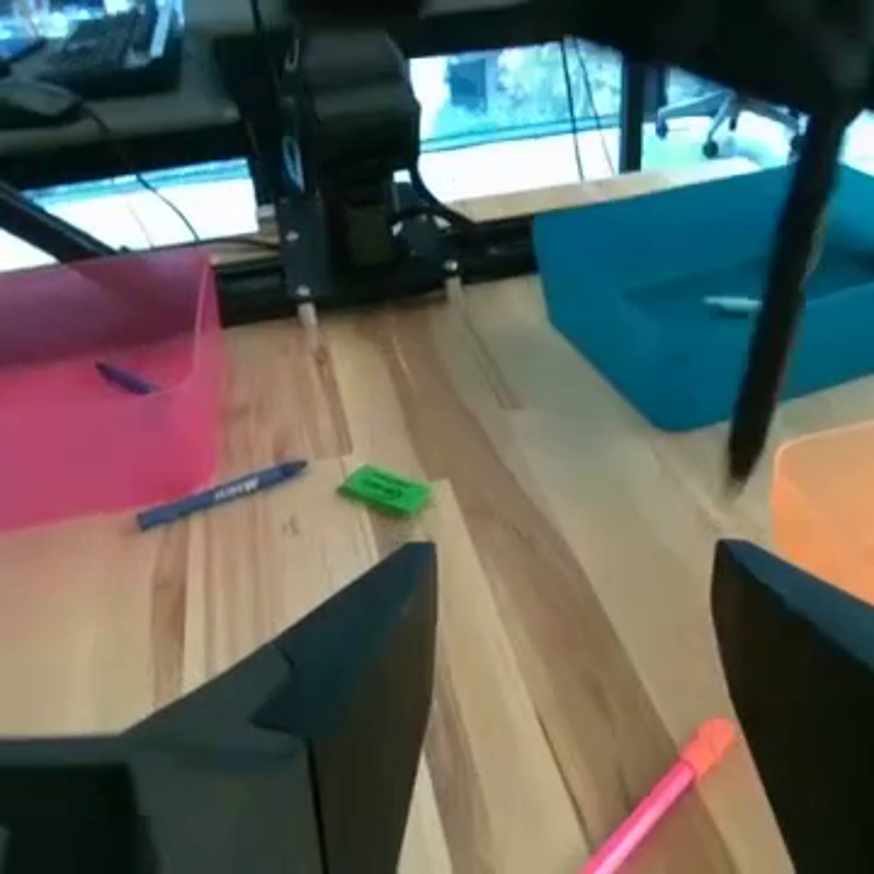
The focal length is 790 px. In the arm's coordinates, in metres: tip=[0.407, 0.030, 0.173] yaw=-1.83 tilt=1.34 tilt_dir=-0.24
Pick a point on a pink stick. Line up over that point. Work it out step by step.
Pink stick: pixel (671, 787)
Where the gripper would land: below the picture
Offset right in the picture ≈ 0.034 m
Offset up in the picture ≈ 0.076 m
Picture right, in the arm's axes = (cos(yaw), sin(yaw)) = (cos(-1.83), sin(-1.83)) = (-0.256, -0.967)
Picture up, in the arm's axes = (-sin(yaw), cos(yaw)) = (0.967, -0.256)
Move = offset right × picture right + offset up × picture up = 0.034 × (-0.256, -0.967) + 0.076 × (0.967, -0.256) = (0.065, -0.052) m
Goal = tip + move = (0.407, 0.030) + (0.065, -0.052) = (0.472, -0.022) m
Length of the move = √(0.065² + (-0.052)²) = 0.083 m
Lined up before moving (within 0.02 m)? 0.083 ≥ 0.02, so no
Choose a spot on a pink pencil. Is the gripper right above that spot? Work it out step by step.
Pink pencil: pixel (714, 739)
Where the gripper would land: below the picture
Offset right in the picture ≈ 0.052 m
Offset up in the picture ≈ 0.097 m
Picture right, in the arm's axes = (cos(yaw), sin(yaw)) = (cos(-1.83), sin(-1.83)) = (-0.256, -0.967)
Picture up, in the arm's axes = (-sin(yaw), cos(yaw)) = (0.967, -0.256)
Move = offset right × picture right + offset up × picture up = 0.052 × (-0.256, -0.967) + 0.097 × (0.967, -0.256) = (0.080, -0.075) m
Goal = tip + move = (0.407, 0.030) + (0.080, -0.075) = (0.487, -0.045) m
Length of the move = √(0.080² + (-0.075)²) = 0.110 m
Lined up (within 0.02 m)? 0.110 ≥ 0.02, so no
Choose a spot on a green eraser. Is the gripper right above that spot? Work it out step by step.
Green eraser: pixel (384, 489)
Where the gripper would land: below the picture
Offset right in the picture ≈ -0.088 m
Offset up in the picture ≈ 0.245 m
Picture right, in the arm's axes = (cos(yaw), sin(yaw)) = (cos(-1.83), sin(-1.83)) = (-0.256, -0.967)
Picture up, in the arm's axes = (-sin(yaw), cos(yaw)) = (0.967, -0.256)
Move = offset right × picture right + offset up × picture up = -0.088 × (-0.256, -0.967) + 0.245 × (0.967, -0.256) = (0.259, 0.022) m
Goal = tip + move = (0.407, 0.030) + (0.259, 0.022) = (0.666, 0.052) m
Length of the move = √(0.259² + 0.022²) = 0.260 m
Lined up (within 0.02 m)? 0.260 ≥ 0.02, so no
